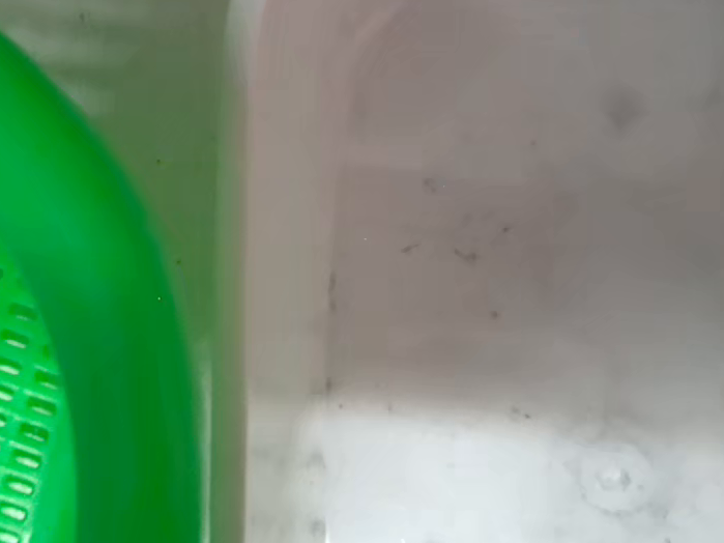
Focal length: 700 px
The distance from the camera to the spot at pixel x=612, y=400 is 177 mm.
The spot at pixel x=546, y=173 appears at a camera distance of 172 mm.
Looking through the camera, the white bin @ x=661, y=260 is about 176 mm away.
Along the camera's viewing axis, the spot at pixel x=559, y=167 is 172 mm out.
